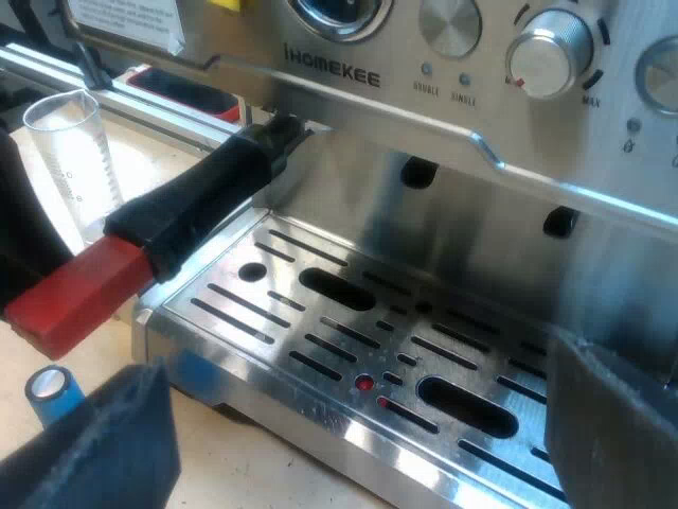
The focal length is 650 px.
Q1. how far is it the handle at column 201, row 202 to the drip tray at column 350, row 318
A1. 163 millimetres

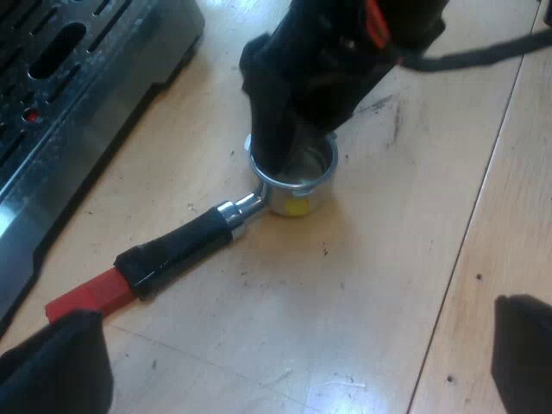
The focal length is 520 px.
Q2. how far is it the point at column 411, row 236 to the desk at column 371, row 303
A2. 57 millimetres

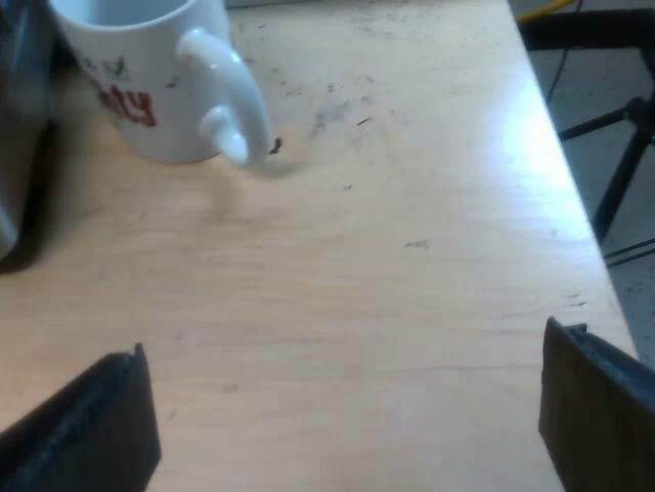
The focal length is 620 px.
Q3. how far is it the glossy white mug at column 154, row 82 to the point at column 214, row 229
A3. 79 millimetres

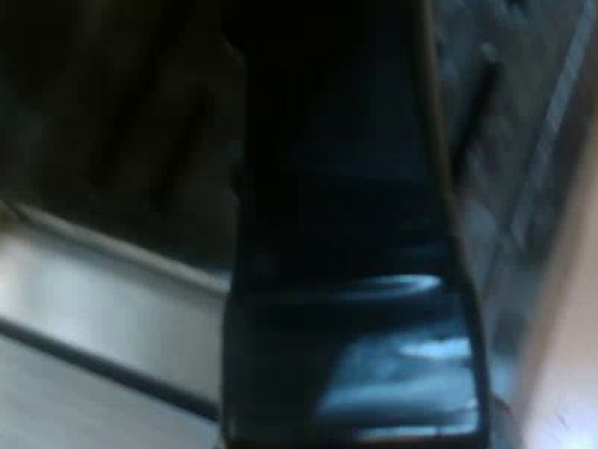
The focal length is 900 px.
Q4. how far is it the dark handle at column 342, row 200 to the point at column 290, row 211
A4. 6 millimetres

